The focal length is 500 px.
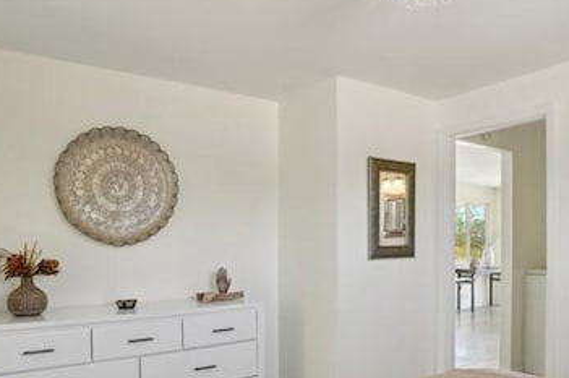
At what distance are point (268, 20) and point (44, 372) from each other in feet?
6.83

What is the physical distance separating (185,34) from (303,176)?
132cm

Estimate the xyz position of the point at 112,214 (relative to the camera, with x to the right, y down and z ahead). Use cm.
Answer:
(-107, 18, 330)

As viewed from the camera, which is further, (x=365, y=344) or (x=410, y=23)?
(x=365, y=344)

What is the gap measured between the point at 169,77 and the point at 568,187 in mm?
2649

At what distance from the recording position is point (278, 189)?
3983 mm

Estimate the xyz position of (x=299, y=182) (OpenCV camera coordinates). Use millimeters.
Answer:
(121, -39, 3745)

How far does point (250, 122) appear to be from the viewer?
3929mm

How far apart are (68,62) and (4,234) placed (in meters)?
1.10

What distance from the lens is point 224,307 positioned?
3.10 metres

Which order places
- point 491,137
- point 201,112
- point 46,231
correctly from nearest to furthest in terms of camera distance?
point 46,231
point 201,112
point 491,137

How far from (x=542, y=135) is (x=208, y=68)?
3.26 m

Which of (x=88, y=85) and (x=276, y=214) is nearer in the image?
(x=88, y=85)

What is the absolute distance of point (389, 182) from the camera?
3567 millimetres

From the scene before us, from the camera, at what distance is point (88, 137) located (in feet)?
10.7

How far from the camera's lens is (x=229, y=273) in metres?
3.71

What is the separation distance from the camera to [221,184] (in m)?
3.75

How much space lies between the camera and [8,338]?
251cm

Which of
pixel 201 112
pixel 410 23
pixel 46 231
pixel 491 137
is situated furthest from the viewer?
pixel 491 137

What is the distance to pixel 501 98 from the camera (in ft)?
11.0

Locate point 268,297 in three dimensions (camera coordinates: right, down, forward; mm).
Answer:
(-118, 854, 3855)

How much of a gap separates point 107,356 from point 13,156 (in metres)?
1.28

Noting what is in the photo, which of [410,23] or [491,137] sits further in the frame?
[491,137]
